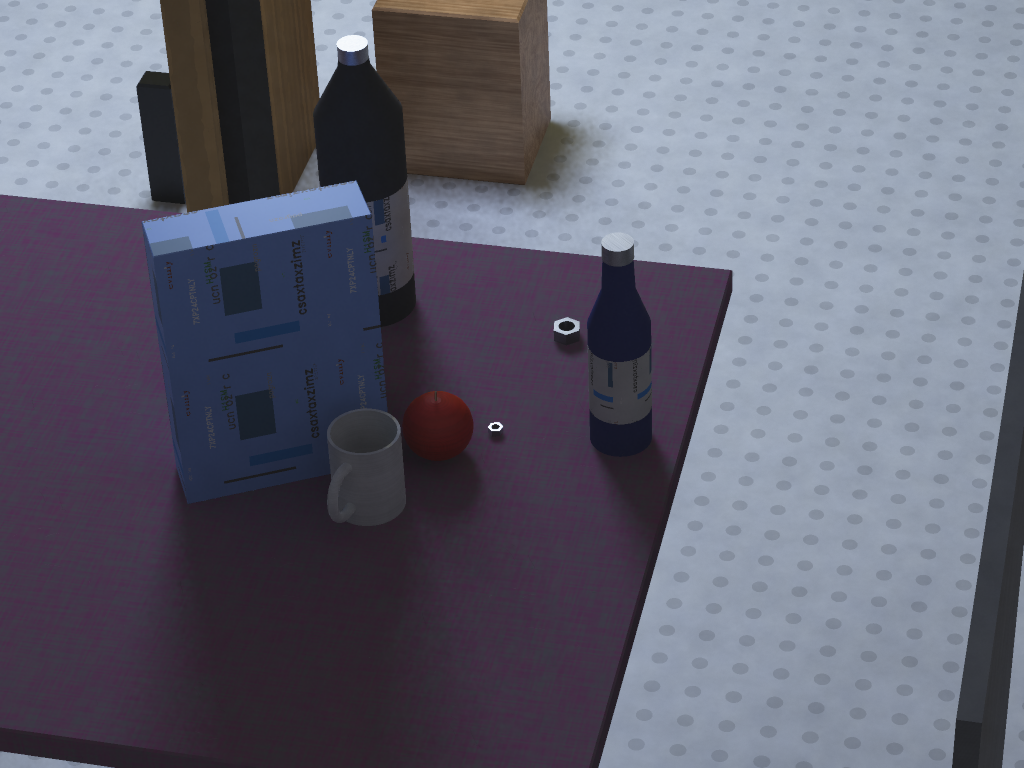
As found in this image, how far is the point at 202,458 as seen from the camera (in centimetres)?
269.3

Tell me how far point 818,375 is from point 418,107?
0.802 m

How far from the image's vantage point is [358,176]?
9.231ft

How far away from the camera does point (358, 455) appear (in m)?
2.635

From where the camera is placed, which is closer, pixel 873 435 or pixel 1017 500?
pixel 1017 500

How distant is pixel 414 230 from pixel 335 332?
1806 millimetres

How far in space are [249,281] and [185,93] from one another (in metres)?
1.540

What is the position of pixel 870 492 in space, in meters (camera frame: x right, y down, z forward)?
(0.489, 0.148, 3.919)

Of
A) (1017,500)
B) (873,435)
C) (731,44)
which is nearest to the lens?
(1017,500)

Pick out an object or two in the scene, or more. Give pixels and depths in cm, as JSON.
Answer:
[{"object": "bottle", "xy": [372, 160], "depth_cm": 280.5}, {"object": "box", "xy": [265, 334], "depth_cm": 262.8}]

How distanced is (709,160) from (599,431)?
1880mm

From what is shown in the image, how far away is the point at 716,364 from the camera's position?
13.627 ft

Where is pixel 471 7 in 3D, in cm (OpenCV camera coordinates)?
(-6.2, -57.3, 437.5)

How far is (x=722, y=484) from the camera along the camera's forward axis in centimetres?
394.3

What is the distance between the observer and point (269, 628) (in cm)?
258.2

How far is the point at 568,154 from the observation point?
4.595 m

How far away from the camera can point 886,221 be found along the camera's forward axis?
4418mm

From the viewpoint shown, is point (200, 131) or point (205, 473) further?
point (200, 131)
